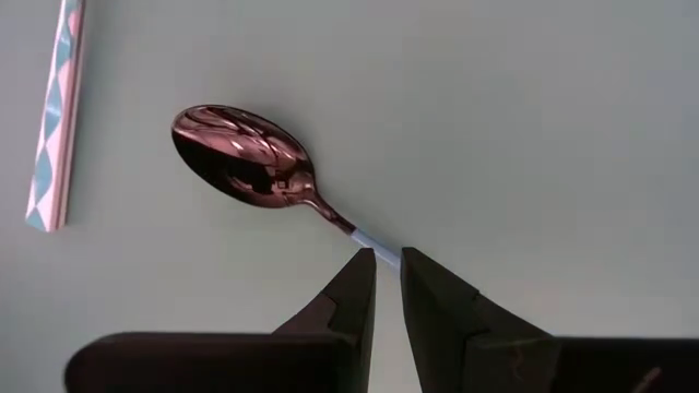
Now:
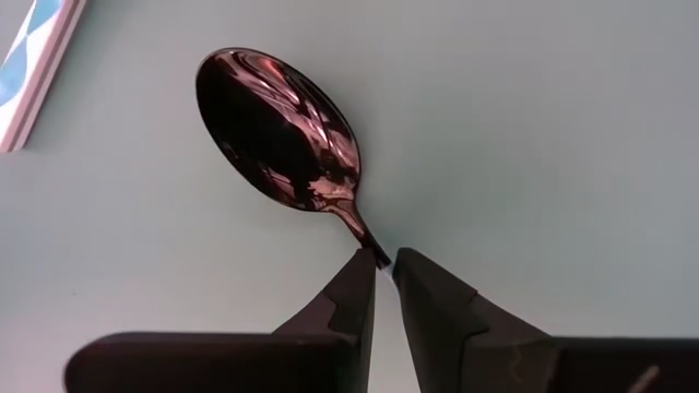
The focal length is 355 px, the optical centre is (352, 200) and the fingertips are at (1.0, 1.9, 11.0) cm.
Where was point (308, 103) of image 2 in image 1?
[243, 124]
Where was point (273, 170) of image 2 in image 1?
[244, 183]
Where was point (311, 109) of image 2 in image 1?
[248, 128]
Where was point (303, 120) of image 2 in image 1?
[247, 139]
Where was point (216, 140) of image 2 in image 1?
[197, 172]
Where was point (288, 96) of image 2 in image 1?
[225, 125]
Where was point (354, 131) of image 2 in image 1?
[290, 133]
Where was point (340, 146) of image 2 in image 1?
[283, 148]
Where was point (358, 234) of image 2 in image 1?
[328, 216]
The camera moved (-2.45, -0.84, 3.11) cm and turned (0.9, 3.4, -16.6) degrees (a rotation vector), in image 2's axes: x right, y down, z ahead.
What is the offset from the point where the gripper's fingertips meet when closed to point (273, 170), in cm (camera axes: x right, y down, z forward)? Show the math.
In image 1: (244, 183)
Lens distortion: small
Without the rotation = (244, 183) rotated by (-0.9, -3.4, 16.6) degrees = (230, 154)
Disparity in x = 230 − 273 = -43 px
Pixels from centre = 230 − 352 = -122 px
Depth = (focal length × move right − pixels from centre × move ahead) / disparity = (355 × (-2.45) − (-122) × 3.11) / (-43) = (-869.75 − (-379.42)) / (-43) = -490.33 / (-43) = 11.4 cm
Right of the camera = (x − centre x) × depth / focal length = (273 − 352) × 11.4 / 355 = -2.5 cm
Down from the camera = (y − centre y) × depth / focal length = (170 − 200) × 11.4 / 355 = -1.0 cm
Offset = (right, down, depth) − fingertips = (-2.5, -1.0, 11.4) − (1.0, 1.9, 11.0) = (-3.5, -2.9, 0.4) cm
Between the fingers? no
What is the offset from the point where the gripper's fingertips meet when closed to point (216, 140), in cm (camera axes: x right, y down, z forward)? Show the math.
In image 1: (197, 172)
Lens distortion: small
Without the rotation = (197, 172) rotated by (-0.9, -3.4, 16.6) degrees = (186, 130)
Disparity in x = 186 − 216 = -30 px
Pixels from centre = 186 − 352 = -166 px
Depth = (focal length × move right − pixels from centre × move ahead) / disparity = (355 × (-2.45) − (-166) × 3.11) / (-30) = (-869.75 − (-516.26)) / (-30) = -353.49 / (-30) = 11.8 cm
Right of the camera = (x − centre x) × depth / focal length = (216 − 352) × 11.8 / 355 = -4.5 cm
Down from the camera = (y − centre y) × depth / focal length = (140 − 200) × 11.8 / 355 = -2.0 cm
Offset = (right, down, depth) − fingertips = (-4.5, -2.0, 11.8) − (1.0, 1.9, 11.0) = (-5.5, -3.9, 0.8) cm
Between the fingers? no
